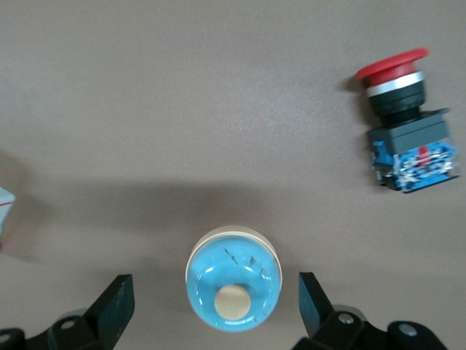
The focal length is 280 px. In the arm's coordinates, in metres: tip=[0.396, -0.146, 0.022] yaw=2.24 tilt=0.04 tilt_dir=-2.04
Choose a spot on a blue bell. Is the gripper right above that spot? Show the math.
Blue bell: at (233, 289)
Spot straight below the gripper: (216, 278)
Offset right in the image ~ 0.010 m
Offset up in the image ~ -0.003 m
Image right, in the arm's axes = (cos(yaw), sin(yaw)) = (cos(2.24), sin(2.24)) = (-0.620, 0.784)
Image up, in the arm's axes = (-sin(yaw), cos(yaw)) = (-0.784, -0.620)
Move = offset right * image right + offset up * image up = 0.010 * (-0.620, 0.784) + (-0.003) * (-0.784, -0.620) = (-0.004, 0.010) m
Goal = tip + move = (0.396, -0.146) + (-0.004, 0.010) = (0.392, -0.136) m
Distance to move = sqrt((-0.004)**2 + 0.010**2) = 0.011 m
Lined up (within 0.02 m)? 0.011 < 0.02, so yes
